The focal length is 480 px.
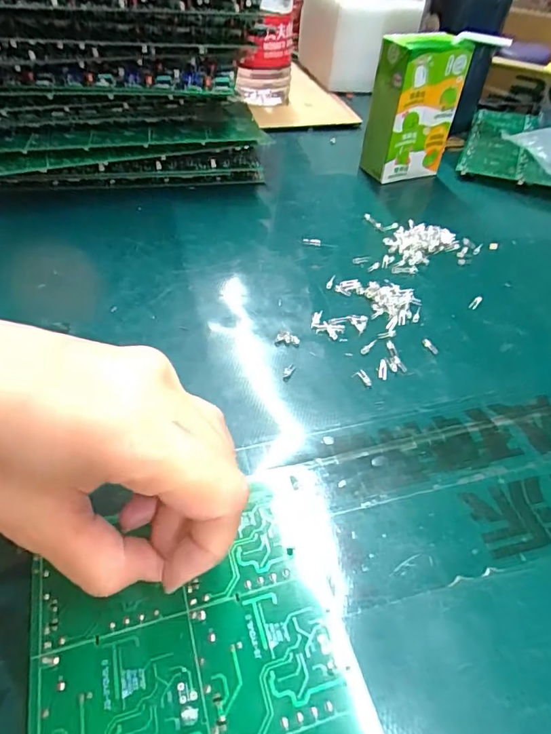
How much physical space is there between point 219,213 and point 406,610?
308mm

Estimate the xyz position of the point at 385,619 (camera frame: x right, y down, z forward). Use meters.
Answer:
(0.043, 0.098, 0.187)

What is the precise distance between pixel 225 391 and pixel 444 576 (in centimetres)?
13.5

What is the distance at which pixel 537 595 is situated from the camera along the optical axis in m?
0.20

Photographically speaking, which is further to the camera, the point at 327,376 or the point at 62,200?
the point at 62,200

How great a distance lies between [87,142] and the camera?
362 millimetres

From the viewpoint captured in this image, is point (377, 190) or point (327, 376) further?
point (377, 190)

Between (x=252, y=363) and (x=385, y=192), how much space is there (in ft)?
0.85

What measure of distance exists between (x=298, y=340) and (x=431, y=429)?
9.1cm

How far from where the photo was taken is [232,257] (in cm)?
34.1

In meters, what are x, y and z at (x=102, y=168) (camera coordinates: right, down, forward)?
(-0.135, -0.154, 0.373)

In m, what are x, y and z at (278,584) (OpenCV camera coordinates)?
(0.001, 0.084, 0.185)

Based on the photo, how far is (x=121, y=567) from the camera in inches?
6.15

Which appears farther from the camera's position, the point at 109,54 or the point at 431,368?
the point at 109,54

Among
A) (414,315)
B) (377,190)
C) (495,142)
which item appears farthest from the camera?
(495,142)

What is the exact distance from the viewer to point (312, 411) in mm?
251

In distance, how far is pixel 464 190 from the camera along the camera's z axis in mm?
458

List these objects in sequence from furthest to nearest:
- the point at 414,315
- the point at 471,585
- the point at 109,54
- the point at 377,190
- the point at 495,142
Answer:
1. the point at 495,142
2. the point at 377,190
3. the point at 109,54
4. the point at 414,315
5. the point at 471,585

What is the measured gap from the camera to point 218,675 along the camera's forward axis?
0.16 meters

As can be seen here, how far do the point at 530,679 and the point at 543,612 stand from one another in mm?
27

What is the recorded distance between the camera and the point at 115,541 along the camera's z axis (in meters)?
0.16

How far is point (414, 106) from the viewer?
0.40 metres
